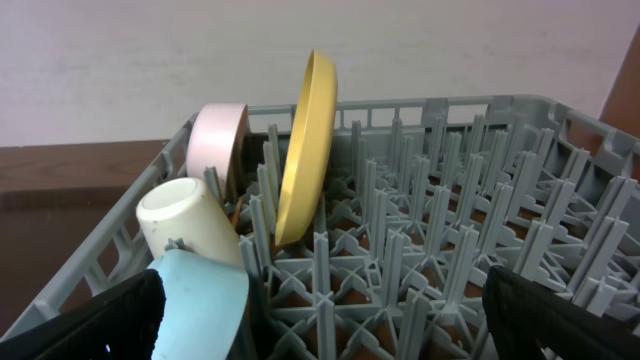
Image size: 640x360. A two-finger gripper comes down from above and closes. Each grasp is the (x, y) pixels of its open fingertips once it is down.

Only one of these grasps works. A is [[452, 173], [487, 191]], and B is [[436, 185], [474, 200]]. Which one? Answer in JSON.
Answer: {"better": "A", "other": "misses"}

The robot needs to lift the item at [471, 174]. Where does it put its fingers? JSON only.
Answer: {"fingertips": [[454, 177], [488, 187]]}

